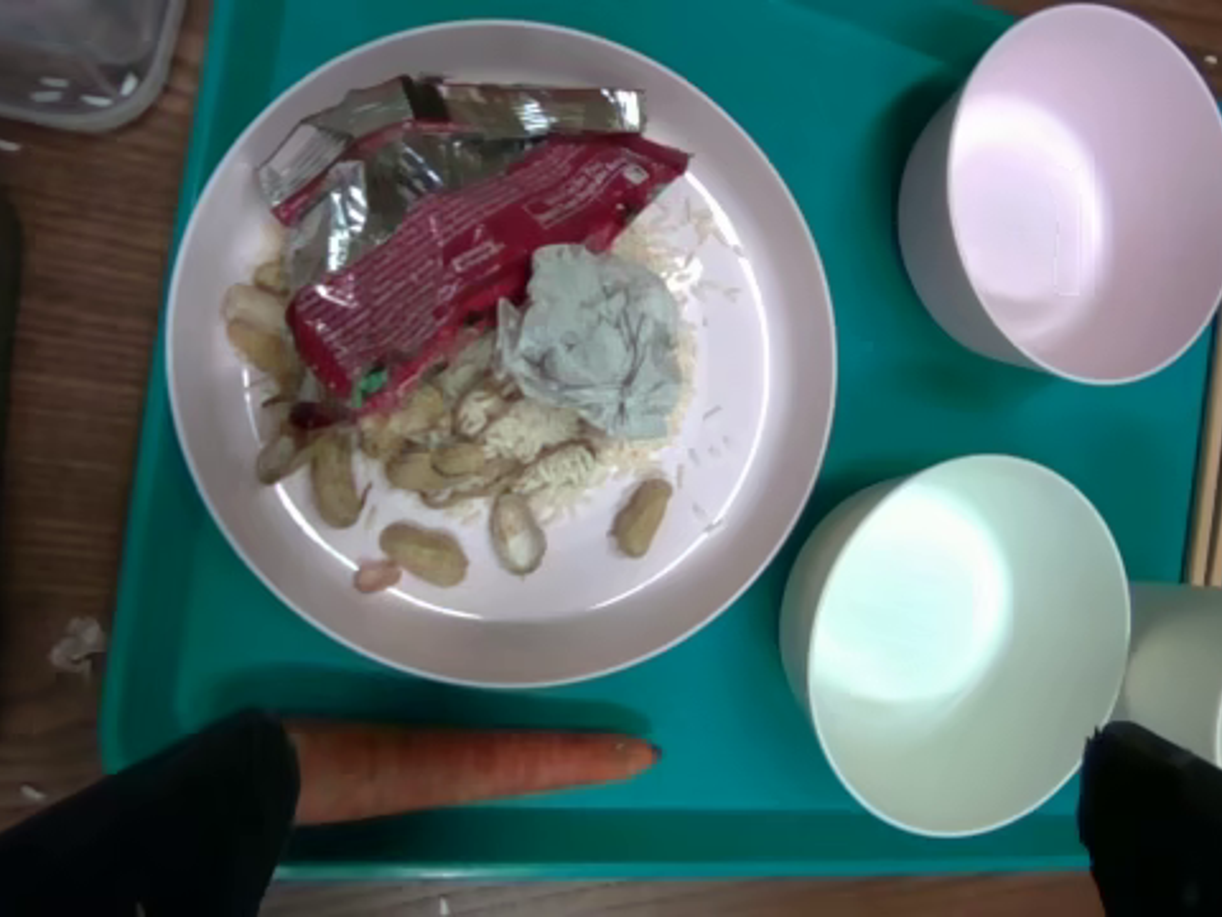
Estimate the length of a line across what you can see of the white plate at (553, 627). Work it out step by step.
Physical size ~ 18.4 cm
Edge pixels: (169, 352), (833, 352)
Apparent size = 833 - 169 = 664 px
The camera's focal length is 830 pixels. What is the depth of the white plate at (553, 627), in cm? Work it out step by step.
Depth = focal length * physical size / apparent size = 830 * 18.4 / 664 = 23.0 cm
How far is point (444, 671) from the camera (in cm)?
23.0
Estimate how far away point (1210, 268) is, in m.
0.28
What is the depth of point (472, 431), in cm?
22.8
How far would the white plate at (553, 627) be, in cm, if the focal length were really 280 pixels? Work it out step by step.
Depth = focal length * physical size / apparent size = 280 * 18.4 / 664 = 7.8 cm
